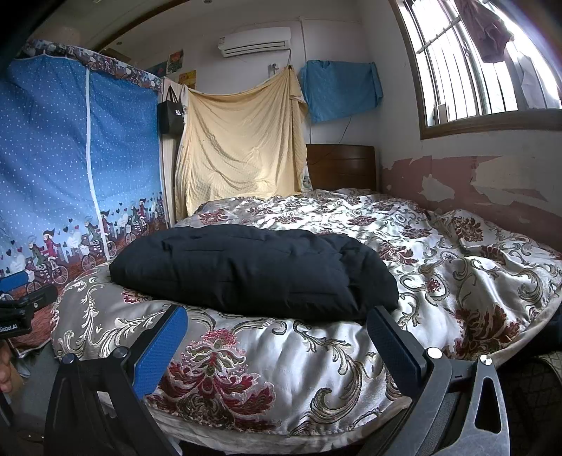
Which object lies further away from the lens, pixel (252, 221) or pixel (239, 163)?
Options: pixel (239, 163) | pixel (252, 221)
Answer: pixel (239, 163)
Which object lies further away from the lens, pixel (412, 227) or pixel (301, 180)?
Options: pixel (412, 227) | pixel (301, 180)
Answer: pixel (301, 180)
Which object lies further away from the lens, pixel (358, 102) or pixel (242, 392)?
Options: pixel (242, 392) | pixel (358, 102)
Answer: pixel (358, 102)
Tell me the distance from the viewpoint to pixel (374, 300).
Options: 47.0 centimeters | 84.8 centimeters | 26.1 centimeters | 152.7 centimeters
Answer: 26.1 centimeters
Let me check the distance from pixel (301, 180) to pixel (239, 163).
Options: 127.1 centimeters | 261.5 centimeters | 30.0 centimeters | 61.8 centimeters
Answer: 61.8 centimeters
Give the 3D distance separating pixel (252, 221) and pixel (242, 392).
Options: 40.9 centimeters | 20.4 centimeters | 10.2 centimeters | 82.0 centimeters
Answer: 82.0 centimeters
